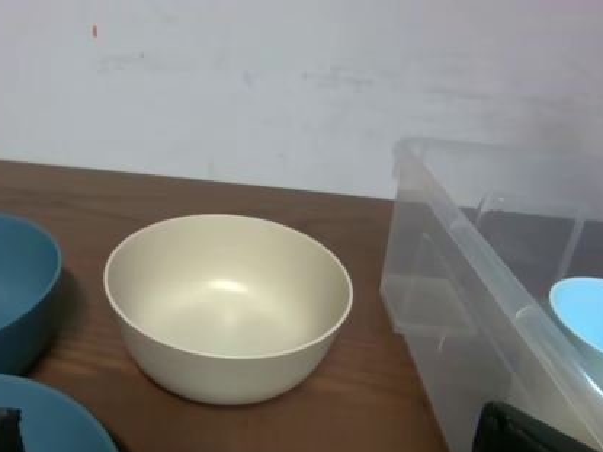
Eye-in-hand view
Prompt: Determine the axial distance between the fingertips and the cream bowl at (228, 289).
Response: Projected onto the approach axis, the distance from the fingertips to the cream bowl at (228, 289) comes to 10.9 inches.

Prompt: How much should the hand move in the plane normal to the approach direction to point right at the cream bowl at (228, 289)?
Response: In the gripper's frame, pointing the fingers straight at the cream bowl at (228, 289) calls for a shift of 0.4 inches left and 4.9 inches down.

